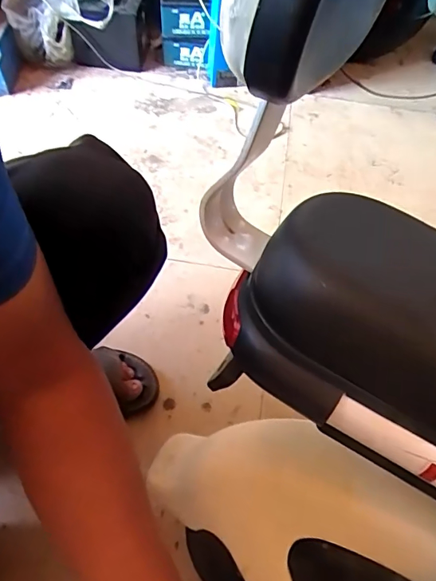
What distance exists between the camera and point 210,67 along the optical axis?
120.9 cm

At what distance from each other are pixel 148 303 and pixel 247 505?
0.520m

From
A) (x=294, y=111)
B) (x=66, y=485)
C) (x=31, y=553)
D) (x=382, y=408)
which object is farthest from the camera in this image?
(x=294, y=111)

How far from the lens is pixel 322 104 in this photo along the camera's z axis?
47.14 inches

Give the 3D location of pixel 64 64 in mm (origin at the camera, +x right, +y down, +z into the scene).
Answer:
(-425, -627, 1229)

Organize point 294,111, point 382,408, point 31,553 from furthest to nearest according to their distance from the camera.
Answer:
point 294,111 → point 31,553 → point 382,408

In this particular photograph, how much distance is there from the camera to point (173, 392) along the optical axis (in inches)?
31.34

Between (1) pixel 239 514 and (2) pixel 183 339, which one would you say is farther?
(2) pixel 183 339

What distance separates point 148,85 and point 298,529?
44.97 inches

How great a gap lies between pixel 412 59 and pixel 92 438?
4.886 ft

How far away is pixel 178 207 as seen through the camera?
100.7 cm

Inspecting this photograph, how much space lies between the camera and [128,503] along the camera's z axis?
369 millimetres

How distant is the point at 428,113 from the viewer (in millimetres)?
1225

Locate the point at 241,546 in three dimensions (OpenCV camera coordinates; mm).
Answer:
(22, 240, 435)

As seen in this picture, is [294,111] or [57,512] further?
[294,111]

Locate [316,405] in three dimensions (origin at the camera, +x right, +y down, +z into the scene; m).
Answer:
(0.059, 0.069, 0.275)

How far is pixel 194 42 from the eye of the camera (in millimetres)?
1181

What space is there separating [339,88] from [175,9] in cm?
47.4

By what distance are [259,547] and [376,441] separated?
0.219 meters

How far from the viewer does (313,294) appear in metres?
0.260

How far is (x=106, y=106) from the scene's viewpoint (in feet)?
3.864

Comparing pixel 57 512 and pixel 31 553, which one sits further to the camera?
pixel 31 553

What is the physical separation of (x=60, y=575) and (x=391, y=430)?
2.021 feet
